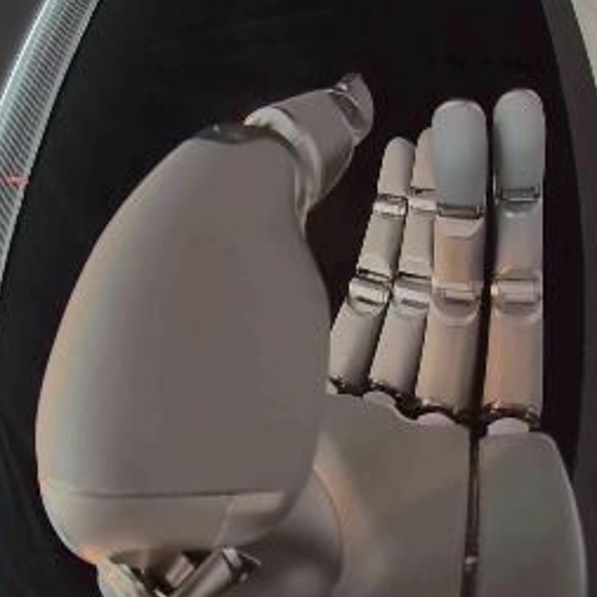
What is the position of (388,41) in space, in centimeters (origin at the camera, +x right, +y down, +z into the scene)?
(21.4, -46.9, 61.9)

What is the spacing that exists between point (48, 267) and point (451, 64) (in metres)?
1.316

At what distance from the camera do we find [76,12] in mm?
1034

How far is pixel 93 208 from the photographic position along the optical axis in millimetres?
872

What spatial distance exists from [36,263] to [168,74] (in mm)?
746

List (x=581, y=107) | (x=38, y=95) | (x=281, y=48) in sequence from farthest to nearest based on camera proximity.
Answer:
(x=38, y=95) > (x=281, y=48) > (x=581, y=107)

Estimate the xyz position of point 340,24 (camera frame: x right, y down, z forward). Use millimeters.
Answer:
(108, -536, 660)

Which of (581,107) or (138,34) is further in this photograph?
(138,34)

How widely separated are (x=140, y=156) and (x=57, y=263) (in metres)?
0.438

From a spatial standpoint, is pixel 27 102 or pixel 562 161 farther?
pixel 27 102

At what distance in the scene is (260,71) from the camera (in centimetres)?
72.0

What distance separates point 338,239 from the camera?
2.040 ft

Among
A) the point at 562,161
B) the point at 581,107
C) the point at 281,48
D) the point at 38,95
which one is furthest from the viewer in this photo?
the point at 38,95

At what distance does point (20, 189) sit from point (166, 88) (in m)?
0.775

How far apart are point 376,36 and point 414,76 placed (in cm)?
13.2

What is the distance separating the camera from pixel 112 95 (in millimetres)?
915

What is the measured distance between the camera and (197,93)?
2.565 ft

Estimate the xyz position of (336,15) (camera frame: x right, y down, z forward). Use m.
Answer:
(0.098, -0.566, 0.666)

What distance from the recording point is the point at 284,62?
702mm

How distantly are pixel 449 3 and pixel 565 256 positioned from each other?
0.536 metres

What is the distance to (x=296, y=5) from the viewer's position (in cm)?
70.6

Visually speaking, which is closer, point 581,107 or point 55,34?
point 581,107

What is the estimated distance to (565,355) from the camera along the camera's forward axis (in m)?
0.453
